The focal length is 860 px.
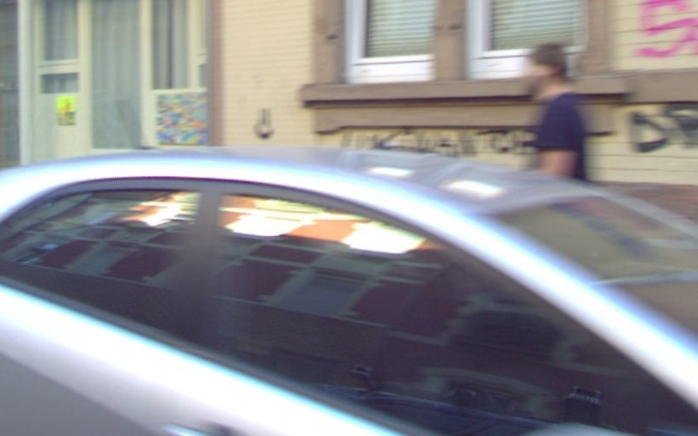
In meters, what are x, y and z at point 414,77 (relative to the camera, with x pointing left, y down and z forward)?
(-0.46, -0.99, 6.31)

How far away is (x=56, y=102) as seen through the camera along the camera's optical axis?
30.2ft

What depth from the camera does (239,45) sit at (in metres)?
6.98

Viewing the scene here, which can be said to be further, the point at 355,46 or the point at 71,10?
the point at 71,10

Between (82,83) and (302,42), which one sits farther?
(82,83)

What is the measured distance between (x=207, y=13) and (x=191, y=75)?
2.13 feet

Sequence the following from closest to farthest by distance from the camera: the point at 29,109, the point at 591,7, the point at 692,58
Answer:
the point at 692,58 → the point at 591,7 → the point at 29,109

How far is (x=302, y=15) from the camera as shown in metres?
6.62

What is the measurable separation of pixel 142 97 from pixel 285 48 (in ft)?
8.58

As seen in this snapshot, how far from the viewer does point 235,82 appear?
7.05 m

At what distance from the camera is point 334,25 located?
6.45 metres

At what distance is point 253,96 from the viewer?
6952 millimetres

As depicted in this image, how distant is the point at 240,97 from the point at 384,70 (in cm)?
124

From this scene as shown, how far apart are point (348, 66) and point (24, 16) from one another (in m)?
5.23

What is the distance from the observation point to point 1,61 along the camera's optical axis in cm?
939

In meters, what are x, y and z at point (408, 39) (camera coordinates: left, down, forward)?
(-0.45, -1.33, 6.62)

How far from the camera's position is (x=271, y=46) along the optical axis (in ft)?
22.3

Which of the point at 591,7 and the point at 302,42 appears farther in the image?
the point at 302,42

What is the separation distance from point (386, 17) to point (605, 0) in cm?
174

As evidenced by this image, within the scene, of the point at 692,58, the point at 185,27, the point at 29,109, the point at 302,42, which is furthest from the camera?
the point at 29,109

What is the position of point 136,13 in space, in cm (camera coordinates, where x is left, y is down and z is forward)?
(221, -207, 863)

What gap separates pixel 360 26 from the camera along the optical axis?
6.64m

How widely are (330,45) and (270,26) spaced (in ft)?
1.97
